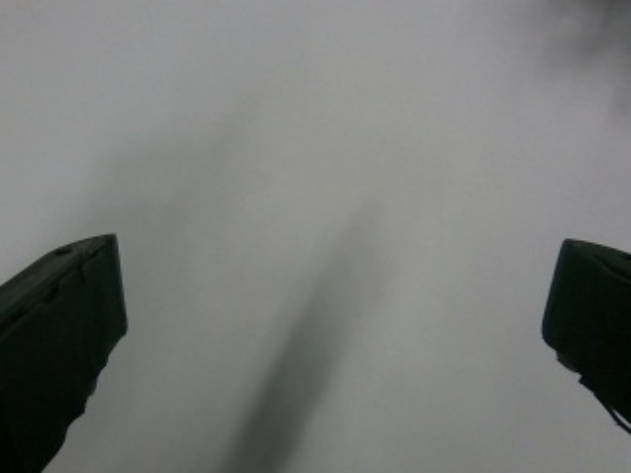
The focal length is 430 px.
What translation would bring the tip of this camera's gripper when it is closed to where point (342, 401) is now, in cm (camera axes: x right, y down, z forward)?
(0.6, 5.7, 5.3)

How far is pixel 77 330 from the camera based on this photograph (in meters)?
0.073

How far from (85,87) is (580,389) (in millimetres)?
252

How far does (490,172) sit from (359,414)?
0.419 feet

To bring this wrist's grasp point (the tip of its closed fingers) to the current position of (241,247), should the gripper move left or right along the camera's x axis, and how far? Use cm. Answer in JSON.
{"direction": "left", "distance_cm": 3.5}

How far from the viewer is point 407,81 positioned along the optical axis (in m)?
0.218

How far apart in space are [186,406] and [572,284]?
0.433ft

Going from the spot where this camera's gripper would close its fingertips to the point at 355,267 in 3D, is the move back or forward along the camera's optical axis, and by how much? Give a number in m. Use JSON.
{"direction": "forward", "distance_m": 0.071}

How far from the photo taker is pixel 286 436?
0.159 metres

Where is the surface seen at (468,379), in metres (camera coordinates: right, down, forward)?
(0.062, 0.059, 0.178)

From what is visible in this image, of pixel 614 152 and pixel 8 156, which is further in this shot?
pixel 614 152

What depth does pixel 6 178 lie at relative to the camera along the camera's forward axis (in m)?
0.167

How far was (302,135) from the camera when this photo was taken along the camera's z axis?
0.649 feet

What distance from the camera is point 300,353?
0.169m

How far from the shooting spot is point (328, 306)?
0.579 feet

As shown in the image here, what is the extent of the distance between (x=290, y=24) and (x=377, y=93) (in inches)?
2.24

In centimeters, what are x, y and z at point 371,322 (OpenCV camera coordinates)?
(2.3, 3.5, 17.8)

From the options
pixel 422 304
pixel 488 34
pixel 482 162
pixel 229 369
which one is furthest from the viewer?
pixel 488 34

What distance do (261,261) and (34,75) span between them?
5.18 inches

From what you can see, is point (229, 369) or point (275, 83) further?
point (275, 83)

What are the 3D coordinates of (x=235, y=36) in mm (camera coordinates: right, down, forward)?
(-40, -99, 207)

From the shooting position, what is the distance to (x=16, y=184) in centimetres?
16.7

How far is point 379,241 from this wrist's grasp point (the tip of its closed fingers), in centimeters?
8.0

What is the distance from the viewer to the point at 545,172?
21.5cm

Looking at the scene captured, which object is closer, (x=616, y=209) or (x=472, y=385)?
(x=472, y=385)

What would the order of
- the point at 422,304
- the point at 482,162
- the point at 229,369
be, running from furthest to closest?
the point at 482,162 → the point at 422,304 → the point at 229,369

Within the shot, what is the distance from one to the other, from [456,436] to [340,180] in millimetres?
116
